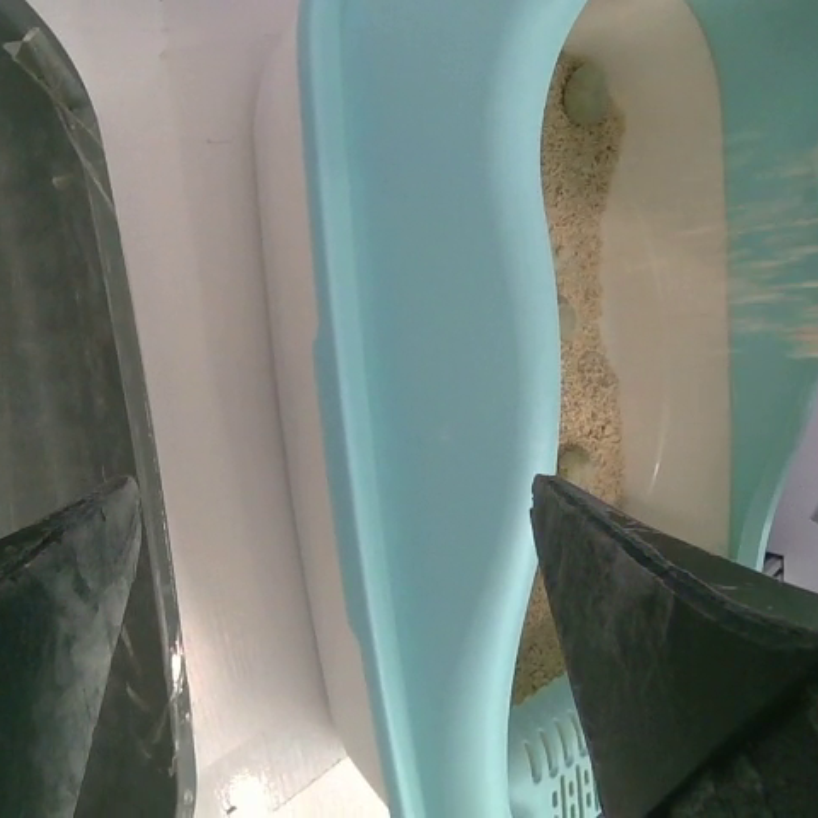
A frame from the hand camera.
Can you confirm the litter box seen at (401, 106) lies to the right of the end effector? yep
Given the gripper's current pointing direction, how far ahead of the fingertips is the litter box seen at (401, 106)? roughly 13.5cm
